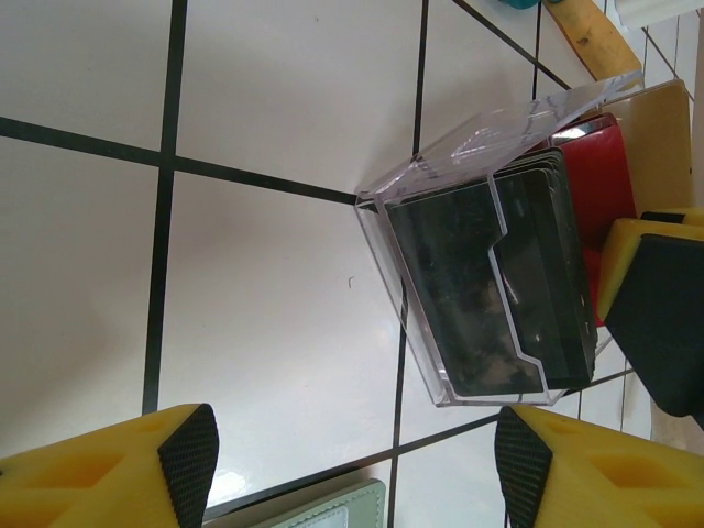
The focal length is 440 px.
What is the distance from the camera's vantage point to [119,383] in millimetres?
109

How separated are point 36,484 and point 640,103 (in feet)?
0.673

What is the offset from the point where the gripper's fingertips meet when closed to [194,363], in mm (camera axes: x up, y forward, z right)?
(7, 29, -45)

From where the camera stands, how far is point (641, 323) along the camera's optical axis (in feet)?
0.460

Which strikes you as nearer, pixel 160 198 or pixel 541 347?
pixel 160 198

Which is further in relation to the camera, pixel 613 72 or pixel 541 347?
pixel 613 72

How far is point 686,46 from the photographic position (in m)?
0.479

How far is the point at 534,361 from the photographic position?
150 millimetres

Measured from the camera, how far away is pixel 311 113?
146 mm

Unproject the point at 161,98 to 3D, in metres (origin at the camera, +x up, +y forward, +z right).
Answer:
(0.044, 0.113, -0.050)

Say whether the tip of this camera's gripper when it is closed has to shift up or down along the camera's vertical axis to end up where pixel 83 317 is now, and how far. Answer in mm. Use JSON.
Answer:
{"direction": "up", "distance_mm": 22}

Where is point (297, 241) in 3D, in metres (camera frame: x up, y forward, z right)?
(0.008, 0.144, -0.017)

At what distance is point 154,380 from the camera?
0.115 m

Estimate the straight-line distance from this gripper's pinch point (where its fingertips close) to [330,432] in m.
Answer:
0.069

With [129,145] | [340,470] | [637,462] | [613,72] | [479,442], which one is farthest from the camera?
[613,72]

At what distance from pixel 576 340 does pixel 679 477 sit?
3.53 inches

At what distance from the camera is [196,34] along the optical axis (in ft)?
0.389

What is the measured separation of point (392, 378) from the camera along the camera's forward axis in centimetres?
17.8

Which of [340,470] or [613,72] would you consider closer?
[340,470]

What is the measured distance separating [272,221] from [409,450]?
117mm

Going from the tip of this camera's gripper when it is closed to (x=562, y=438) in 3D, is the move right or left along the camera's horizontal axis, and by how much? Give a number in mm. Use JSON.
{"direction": "right", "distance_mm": 35}

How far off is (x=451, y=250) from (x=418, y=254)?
13 millimetres

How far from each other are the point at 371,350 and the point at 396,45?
12.0cm

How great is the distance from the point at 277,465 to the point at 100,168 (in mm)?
104

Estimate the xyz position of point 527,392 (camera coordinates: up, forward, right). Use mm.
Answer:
(-45, 155, 64)

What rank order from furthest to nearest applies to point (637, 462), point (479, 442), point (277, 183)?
point (479, 442) → point (277, 183) → point (637, 462)

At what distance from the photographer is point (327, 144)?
0.151m
